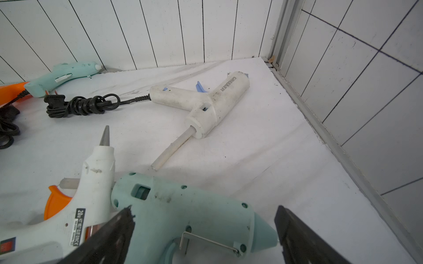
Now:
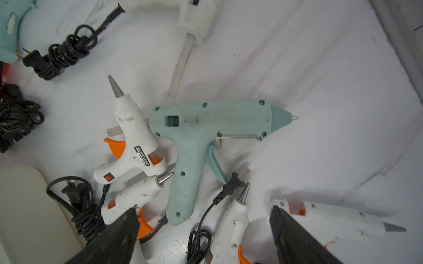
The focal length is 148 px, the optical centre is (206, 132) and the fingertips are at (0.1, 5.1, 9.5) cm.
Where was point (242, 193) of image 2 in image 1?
out of view
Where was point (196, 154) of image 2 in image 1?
[149, 249]
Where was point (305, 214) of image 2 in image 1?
out of view
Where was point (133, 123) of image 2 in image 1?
[97, 177]
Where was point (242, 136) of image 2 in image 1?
[216, 242]
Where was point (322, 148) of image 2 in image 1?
out of view
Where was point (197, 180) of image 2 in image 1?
out of view
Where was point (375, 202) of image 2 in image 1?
out of view
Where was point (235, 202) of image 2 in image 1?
out of view
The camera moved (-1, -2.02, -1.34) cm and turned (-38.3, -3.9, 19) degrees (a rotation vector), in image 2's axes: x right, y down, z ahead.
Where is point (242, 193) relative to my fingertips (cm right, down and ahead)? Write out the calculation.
Match in image 1: out of view, so can't triangulate
Depth ~ 18.0 cm
Right of the camera ~ 4.4 cm
Down from the camera ~ 7.0 cm
Offset = (right, down, depth) - fingertips = (4.4, 7.0, 18.0) - (0.1, 5.1, 9.5) = (4.3, 1.9, 8.5) cm
Between the fingers? no
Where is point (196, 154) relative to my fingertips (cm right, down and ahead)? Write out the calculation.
Match in image 1: (149, 249)
Lens distortion: small, but non-square pixels can throw off triangulation
Depth ~ 17.4 cm
Right of the camera = (x - centre x) * depth / focal length = (196 - 206) * 17.4 / 148 = -1.2 cm
Down from the camera = (y - centre y) * depth / focal length = (154 - 132) * 17.4 / 148 = 2.6 cm
Offset = (right, down, depth) - fingertips = (-1.2, 2.6, 17.4) - (0.1, 5.1, 9.5) = (-1.3, -2.5, 7.9) cm
Between the fingers? no
